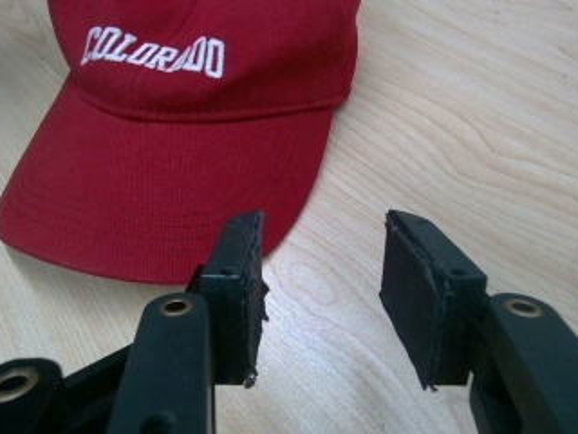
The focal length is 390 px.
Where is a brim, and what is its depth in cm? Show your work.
Pixel: (127, 190)
Edges: (16, 169), (304, 203)
Size in pixels = √((304 - 16)² + (203 - 169)²) = 290 px
Physical size ≈ 14.9 cm
Distance = focal length · physical size / size in pixels = 390 · 14.9 / 290 = 20.0 cm
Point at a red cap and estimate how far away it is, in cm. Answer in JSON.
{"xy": [179, 140], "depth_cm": 19.7}
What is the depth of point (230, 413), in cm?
13.7
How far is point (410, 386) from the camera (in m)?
0.14
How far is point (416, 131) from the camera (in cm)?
21.4
